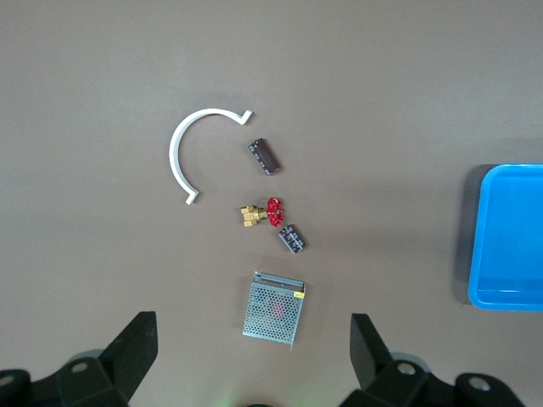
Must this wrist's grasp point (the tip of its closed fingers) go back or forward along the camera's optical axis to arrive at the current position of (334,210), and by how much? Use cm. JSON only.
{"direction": "forward", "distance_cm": 44.1}

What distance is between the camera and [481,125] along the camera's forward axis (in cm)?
56.2

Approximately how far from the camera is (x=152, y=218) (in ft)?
2.064

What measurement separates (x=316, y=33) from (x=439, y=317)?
0.572 metres

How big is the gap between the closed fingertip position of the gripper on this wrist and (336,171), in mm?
462

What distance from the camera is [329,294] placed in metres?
0.638

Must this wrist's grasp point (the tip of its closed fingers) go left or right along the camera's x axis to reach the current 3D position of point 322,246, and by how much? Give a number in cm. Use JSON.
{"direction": "right", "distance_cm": 10.2}

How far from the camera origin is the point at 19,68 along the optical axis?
58.8 centimetres

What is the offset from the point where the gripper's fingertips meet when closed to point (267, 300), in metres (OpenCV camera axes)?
(-0.002, 0.110, 0.442)

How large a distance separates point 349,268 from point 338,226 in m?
0.085

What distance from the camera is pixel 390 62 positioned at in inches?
21.67

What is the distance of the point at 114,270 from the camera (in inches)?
25.80

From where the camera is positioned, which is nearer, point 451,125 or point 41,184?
point 451,125

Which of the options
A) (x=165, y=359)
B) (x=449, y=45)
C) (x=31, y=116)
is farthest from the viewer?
(x=165, y=359)

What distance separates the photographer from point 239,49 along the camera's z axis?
1.839 feet

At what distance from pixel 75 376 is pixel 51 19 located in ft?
2.250

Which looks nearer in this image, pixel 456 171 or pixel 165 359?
pixel 456 171

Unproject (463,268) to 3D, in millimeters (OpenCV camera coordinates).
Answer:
(356, 115, 613)

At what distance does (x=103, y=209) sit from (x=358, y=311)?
53.2 centimetres

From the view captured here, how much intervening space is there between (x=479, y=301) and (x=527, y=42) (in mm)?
444

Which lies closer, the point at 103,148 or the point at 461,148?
the point at 461,148

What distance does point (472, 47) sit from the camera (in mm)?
539

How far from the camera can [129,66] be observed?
576mm

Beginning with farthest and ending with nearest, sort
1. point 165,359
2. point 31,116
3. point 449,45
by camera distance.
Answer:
point 165,359
point 31,116
point 449,45

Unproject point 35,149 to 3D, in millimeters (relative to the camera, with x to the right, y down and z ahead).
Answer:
(-452, -109, 616)

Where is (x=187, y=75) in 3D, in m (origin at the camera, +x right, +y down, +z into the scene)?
(-0.151, -0.231, 0.574)

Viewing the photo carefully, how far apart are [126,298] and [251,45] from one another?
54.2 centimetres
